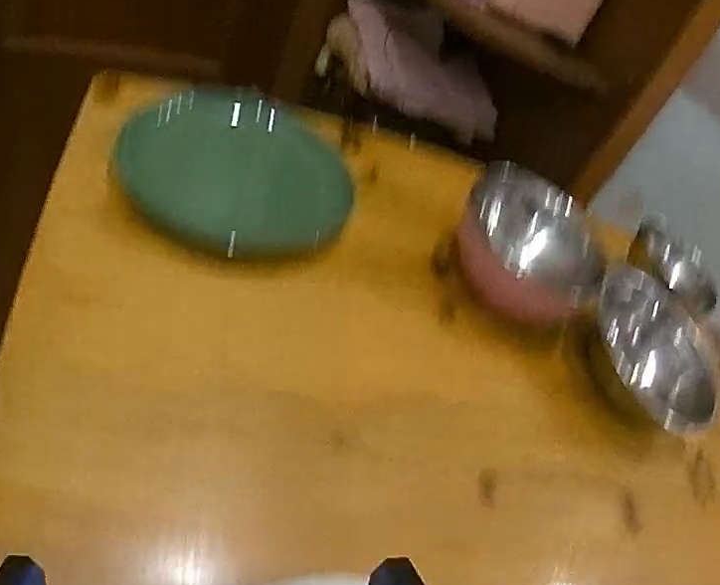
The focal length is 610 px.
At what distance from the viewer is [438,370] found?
40.5 cm

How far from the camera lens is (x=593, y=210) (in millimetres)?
1017

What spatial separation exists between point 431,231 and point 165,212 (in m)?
0.217

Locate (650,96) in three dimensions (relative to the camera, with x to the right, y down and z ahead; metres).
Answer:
(0.444, -0.303, 0.808)

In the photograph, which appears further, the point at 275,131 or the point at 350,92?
the point at 350,92

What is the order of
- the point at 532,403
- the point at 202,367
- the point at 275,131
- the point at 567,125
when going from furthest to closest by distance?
the point at 567,125 → the point at 275,131 → the point at 532,403 → the point at 202,367

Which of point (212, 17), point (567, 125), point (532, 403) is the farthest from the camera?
point (212, 17)

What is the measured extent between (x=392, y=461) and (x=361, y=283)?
0.434 ft

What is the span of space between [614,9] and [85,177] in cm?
86.2

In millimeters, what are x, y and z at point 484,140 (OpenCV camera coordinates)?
(262, -310, 1209)

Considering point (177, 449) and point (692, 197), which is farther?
point (692, 197)

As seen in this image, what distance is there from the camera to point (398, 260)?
45.9cm

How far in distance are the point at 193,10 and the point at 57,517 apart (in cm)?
132.1

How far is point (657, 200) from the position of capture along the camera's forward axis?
1.003 m

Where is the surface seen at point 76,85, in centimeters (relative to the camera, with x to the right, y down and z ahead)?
(-67.6, -55.8, 138.0)

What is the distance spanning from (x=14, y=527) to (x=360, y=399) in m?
0.209

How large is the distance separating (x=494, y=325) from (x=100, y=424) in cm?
29.4

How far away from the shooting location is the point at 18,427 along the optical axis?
10.54 inches

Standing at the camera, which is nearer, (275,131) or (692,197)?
(275,131)

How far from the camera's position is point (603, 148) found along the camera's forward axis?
88.7 cm

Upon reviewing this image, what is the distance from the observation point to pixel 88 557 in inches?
9.57

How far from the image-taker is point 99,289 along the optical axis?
0.340 m

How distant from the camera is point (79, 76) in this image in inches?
53.59
